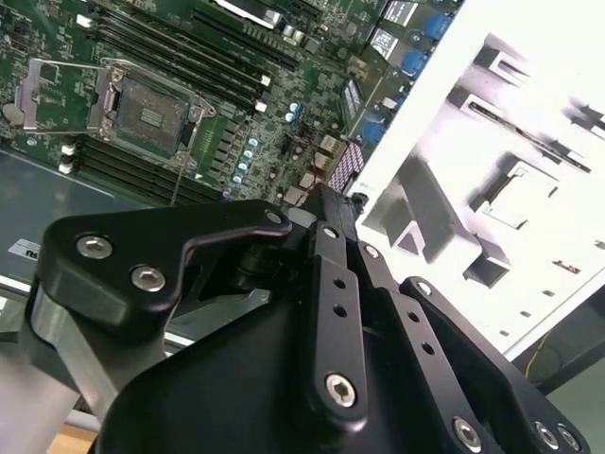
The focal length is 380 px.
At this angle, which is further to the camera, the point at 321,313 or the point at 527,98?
the point at 527,98

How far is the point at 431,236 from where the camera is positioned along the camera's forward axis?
0.880 feet

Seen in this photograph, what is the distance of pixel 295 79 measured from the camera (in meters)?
0.317

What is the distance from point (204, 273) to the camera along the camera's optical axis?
0.096 metres

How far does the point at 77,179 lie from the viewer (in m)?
0.369

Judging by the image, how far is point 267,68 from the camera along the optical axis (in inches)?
12.26

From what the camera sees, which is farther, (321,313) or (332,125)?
(332,125)

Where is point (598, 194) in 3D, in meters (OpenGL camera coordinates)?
(0.307, 0.032, -0.381)

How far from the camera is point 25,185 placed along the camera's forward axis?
33.3cm

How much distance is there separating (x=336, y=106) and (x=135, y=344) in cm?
29.5

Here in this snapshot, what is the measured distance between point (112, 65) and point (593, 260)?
0.536m

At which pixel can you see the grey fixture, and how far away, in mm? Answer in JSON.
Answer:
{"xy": [437, 210], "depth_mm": 285}

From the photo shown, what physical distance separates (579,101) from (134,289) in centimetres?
40.1

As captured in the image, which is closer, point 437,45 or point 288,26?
point 437,45

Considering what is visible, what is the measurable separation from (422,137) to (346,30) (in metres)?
0.120

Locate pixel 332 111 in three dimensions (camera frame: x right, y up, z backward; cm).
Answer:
(2.7, 10.0, -32.9)

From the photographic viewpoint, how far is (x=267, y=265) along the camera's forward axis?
11.0 cm

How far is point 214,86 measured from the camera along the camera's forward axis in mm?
320
